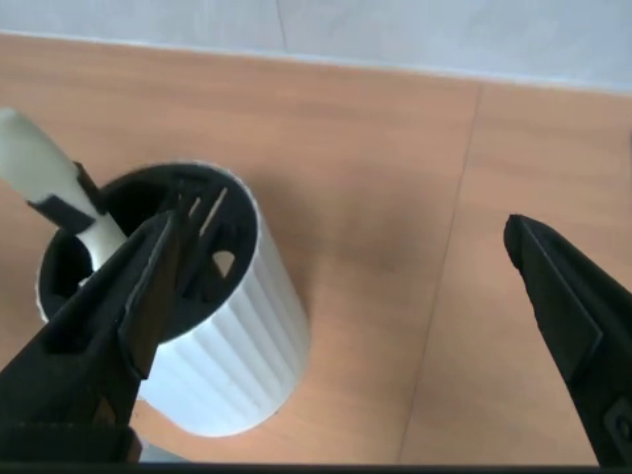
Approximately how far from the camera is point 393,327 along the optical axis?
443 millimetres

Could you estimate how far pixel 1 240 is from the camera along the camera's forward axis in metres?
0.588

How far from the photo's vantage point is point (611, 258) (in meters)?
0.457

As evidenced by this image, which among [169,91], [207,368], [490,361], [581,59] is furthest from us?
[169,91]

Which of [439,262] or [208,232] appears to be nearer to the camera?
[208,232]

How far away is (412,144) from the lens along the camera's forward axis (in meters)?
0.592

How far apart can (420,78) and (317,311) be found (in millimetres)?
407

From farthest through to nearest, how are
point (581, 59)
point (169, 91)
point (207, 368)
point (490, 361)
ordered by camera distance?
point (169, 91), point (581, 59), point (490, 361), point (207, 368)

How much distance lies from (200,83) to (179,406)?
0.589 metres

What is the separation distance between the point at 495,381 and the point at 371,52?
0.495 metres

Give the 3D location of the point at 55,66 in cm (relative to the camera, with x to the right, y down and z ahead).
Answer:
(-52.1, -34.2, 85.1)

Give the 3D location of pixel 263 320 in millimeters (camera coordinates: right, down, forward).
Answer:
(-38, 60, 308)

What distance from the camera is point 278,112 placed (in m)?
0.670

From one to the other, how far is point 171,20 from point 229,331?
66.8 cm

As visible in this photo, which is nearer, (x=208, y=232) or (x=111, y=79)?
(x=208, y=232)

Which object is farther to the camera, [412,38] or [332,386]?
[412,38]

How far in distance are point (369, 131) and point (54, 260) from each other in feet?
1.466

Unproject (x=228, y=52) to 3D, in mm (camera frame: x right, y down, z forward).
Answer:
(-158, -333, 769)

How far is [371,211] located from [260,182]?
16.0 cm

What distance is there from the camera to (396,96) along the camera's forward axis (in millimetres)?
655

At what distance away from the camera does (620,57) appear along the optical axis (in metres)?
0.539

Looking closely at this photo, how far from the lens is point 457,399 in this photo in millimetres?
394

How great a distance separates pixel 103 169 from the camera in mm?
646
